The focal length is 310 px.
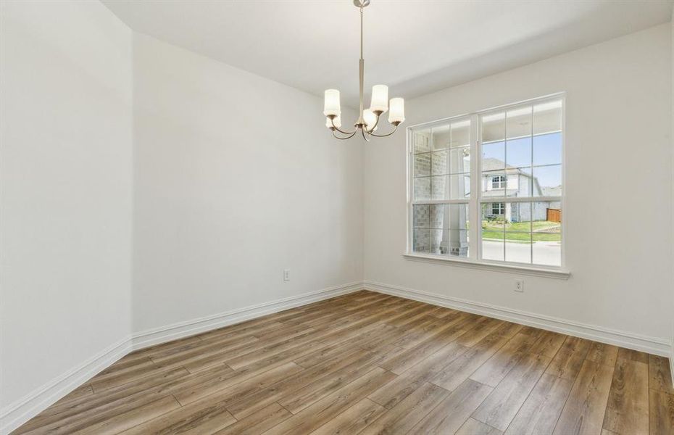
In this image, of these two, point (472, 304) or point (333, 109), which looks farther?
point (472, 304)

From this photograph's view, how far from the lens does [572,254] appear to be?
9.82ft

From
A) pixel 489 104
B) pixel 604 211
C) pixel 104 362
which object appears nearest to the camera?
pixel 104 362

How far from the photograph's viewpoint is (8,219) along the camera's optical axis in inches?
65.3

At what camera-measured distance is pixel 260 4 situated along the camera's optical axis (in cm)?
232

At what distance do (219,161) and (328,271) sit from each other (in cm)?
206

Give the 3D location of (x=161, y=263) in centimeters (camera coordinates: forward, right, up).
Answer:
(280, -160, -42)

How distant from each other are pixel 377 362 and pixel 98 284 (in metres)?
2.21

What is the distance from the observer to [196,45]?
287cm

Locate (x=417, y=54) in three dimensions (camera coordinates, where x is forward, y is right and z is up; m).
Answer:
(3.04, 0.80, 1.62)

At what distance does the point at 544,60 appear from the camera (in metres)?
3.13

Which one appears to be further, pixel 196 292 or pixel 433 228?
pixel 433 228

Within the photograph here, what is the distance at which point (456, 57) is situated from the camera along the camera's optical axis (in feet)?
10.1

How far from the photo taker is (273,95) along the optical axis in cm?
365

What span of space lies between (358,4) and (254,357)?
2.86 metres

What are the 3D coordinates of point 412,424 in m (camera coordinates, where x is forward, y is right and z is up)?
(1.69, 0.42, -1.14)

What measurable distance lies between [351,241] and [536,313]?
243 cm

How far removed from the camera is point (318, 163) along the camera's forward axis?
4.16m

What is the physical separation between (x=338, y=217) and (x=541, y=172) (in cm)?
250

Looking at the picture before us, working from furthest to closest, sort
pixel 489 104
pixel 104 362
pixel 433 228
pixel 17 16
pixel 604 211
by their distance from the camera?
pixel 433 228
pixel 489 104
pixel 604 211
pixel 104 362
pixel 17 16

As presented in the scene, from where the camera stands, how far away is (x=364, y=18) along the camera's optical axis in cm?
248

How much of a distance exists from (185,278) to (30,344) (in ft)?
4.01

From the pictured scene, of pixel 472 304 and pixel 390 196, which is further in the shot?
pixel 390 196
